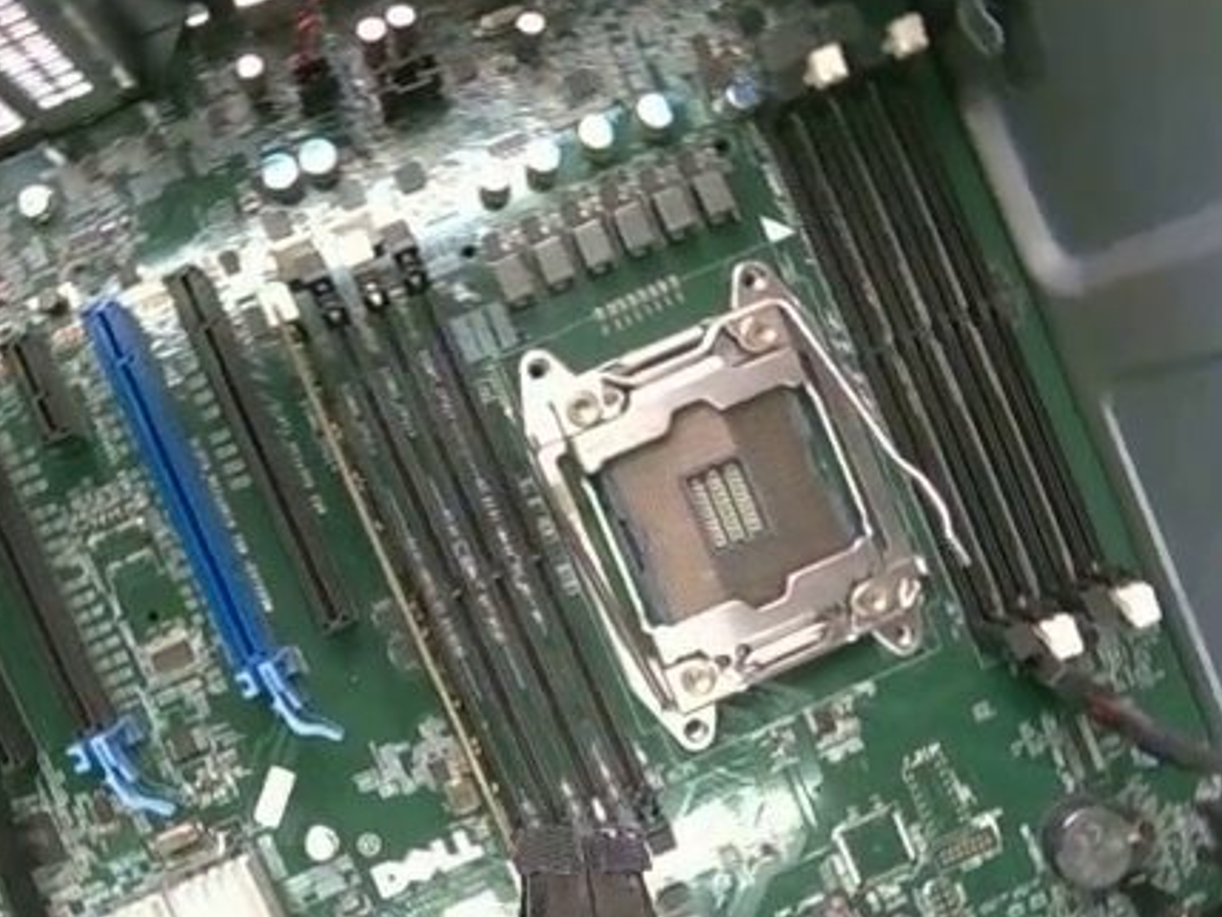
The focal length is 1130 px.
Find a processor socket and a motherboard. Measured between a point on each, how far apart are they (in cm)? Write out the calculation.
Processor socket: pixel (727, 508), depth: about 27.1 cm
Motherboard: pixel (499, 411), depth: about 26.9 cm
Gap in the image plane: about 6.0 cm
Depth gap = 27.1 - 26.9 = 0.2 cm
Distance = sqrt(gap in the image plane^2 + depth gap^2) = sqrt(6.0^2 + 0.2^2) = 6.0 cm
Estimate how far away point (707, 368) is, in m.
0.268
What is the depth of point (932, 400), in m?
0.270
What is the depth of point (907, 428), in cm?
27.1
